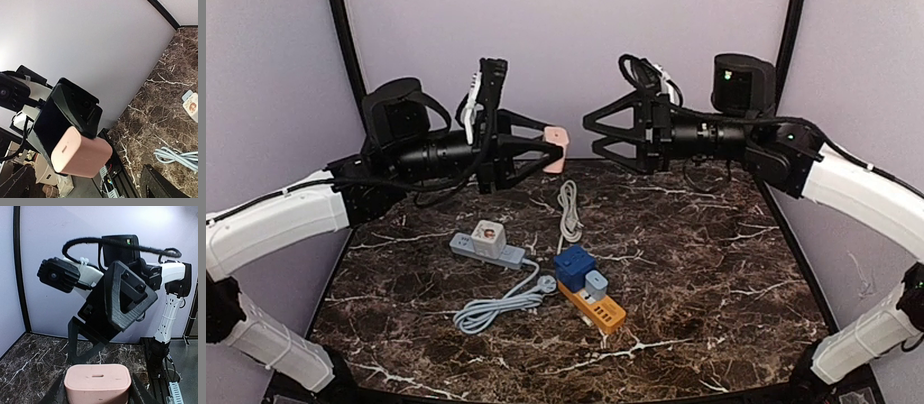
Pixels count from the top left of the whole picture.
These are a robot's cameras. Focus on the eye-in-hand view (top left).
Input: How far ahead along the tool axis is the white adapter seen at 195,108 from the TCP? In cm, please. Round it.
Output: Approx. 23cm
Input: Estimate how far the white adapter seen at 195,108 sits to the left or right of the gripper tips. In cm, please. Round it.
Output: Right by 29cm
